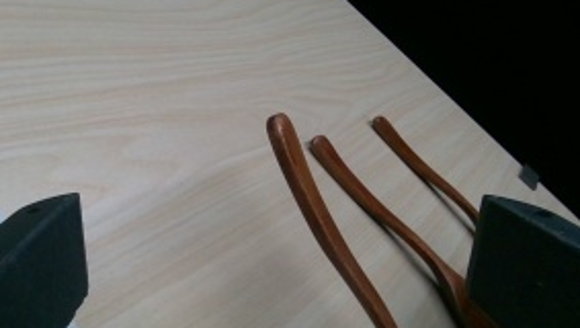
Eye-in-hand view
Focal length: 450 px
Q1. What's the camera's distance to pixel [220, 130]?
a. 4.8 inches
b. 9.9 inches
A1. b

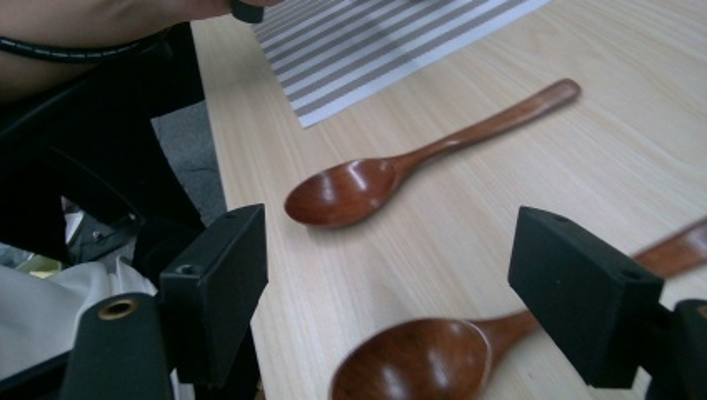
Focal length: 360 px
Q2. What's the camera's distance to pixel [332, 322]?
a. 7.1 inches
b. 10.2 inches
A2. a

